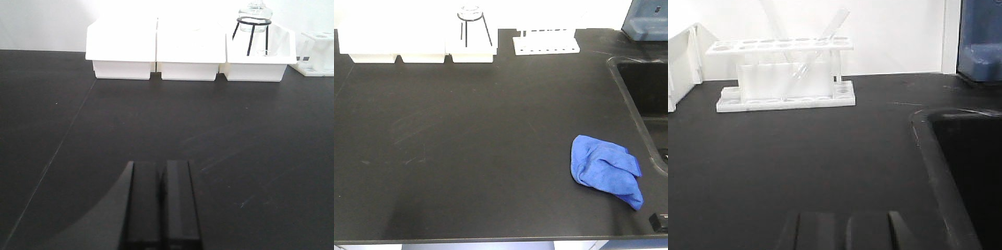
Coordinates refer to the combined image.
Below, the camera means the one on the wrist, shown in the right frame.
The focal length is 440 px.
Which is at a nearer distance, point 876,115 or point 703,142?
point 703,142

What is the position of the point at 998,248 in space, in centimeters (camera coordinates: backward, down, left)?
(-71.5, 20.3, -26.9)

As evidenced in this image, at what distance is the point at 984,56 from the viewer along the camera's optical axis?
73.1cm

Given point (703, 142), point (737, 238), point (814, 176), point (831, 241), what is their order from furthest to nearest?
1. point (703, 142)
2. point (814, 176)
3. point (737, 238)
4. point (831, 241)

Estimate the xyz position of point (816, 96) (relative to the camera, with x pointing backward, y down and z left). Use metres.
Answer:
(-0.710, -0.048, 0.030)

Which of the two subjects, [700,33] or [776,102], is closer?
[776,102]

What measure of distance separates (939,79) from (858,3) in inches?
7.88

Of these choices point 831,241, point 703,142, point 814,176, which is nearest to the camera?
point 831,241

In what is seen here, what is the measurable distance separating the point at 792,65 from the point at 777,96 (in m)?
0.057

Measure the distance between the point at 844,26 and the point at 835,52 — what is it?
134 mm

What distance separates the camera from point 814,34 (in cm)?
80.7

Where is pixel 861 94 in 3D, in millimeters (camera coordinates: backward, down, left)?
(-737, -53, -44)

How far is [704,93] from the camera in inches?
30.69

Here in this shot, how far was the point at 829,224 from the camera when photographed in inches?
4.06

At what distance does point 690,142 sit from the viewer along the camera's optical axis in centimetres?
59.9

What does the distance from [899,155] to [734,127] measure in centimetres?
24.8

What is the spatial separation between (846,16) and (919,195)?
0.425m

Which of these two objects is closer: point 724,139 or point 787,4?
point 724,139

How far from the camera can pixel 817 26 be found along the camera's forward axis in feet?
2.630

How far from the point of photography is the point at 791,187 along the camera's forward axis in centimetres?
47.9

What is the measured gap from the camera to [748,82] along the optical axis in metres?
0.699

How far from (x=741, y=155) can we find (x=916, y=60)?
1.370 feet

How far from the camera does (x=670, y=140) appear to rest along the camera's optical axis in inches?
23.94
